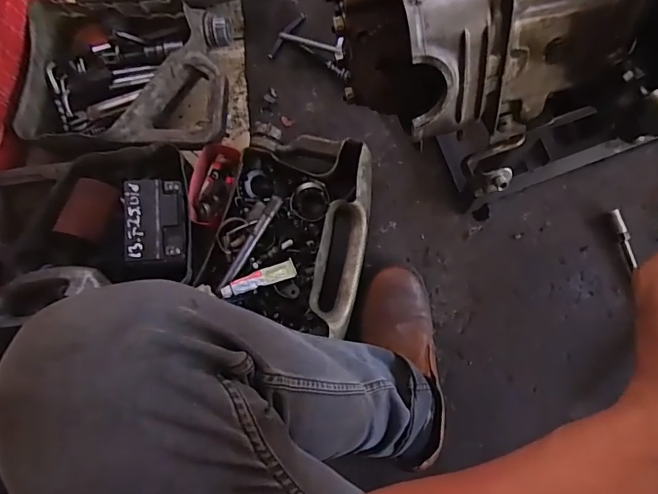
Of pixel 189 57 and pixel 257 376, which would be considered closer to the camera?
pixel 257 376

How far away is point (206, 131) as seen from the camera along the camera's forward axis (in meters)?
0.690

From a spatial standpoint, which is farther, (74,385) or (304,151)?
(304,151)

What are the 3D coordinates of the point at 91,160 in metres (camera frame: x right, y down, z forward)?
(-0.349, -0.126, 0.703)

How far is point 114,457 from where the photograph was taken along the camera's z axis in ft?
0.771

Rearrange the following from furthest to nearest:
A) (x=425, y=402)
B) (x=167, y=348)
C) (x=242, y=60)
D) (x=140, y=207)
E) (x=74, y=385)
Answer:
(x=242, y=60) > (x=140, y=207) > (x=425, y=402) > (x=167, y=348) > (x=74, y=385)

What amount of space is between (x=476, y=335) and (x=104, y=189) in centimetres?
59.5

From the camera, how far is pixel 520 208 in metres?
0.676

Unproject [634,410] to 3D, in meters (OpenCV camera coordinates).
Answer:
(0.137, 0.073, 0.189)

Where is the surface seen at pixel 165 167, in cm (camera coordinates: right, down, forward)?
(-24.1, -11.7, 69.8)

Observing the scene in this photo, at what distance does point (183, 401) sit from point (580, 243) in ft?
2.030

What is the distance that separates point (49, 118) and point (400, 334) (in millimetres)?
645

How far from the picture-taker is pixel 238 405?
0.275 metres

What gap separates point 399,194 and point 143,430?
21.42 inches

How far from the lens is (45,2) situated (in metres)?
0.733

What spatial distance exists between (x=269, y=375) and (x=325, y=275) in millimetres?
351

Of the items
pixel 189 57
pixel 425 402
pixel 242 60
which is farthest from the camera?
pixel 242 60

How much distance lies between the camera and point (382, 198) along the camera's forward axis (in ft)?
2.330

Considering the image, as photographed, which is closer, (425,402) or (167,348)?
(167,348)

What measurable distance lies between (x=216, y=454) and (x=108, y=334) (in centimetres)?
9.0

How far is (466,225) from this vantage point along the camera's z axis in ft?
2.256

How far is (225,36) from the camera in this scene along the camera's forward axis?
720 mm

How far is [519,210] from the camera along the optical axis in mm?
676
